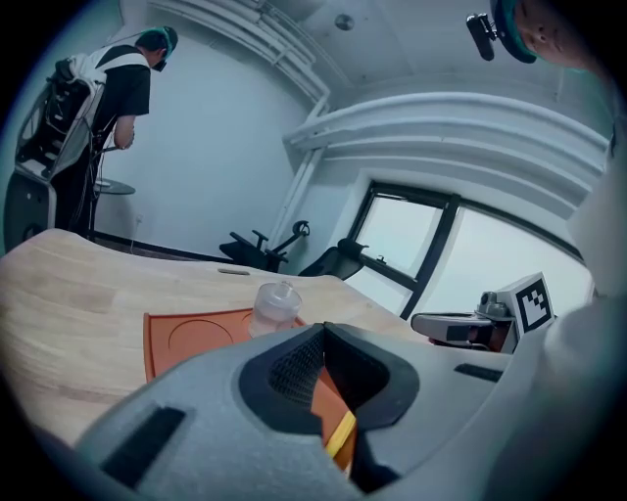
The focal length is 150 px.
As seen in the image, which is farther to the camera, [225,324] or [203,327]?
[225,324]

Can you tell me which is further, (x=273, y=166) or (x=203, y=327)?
(x=273, y=166)

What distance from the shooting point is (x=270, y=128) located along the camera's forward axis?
5.248 ft

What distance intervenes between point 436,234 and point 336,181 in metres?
1.206

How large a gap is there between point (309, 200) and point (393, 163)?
1.104 meters

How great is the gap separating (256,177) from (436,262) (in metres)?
2.224

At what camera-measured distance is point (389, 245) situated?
1440 millimetres

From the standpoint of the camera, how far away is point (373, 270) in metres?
1.473

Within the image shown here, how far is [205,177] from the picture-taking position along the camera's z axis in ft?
4.491

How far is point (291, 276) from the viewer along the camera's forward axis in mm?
690

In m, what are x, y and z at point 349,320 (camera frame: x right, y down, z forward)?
(0.113, 0.256, 0.506)

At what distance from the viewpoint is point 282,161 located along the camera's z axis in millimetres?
1911

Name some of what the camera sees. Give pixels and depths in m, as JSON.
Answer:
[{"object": "jar", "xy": [276, 306], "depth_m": 0.182}]

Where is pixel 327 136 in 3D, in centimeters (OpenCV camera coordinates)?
(10.4, -126.1, 139.8)

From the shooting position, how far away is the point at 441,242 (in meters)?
1.041

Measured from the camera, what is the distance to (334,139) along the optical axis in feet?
4.574

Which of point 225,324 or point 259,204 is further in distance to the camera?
point 259,204

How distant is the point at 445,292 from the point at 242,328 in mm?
1461
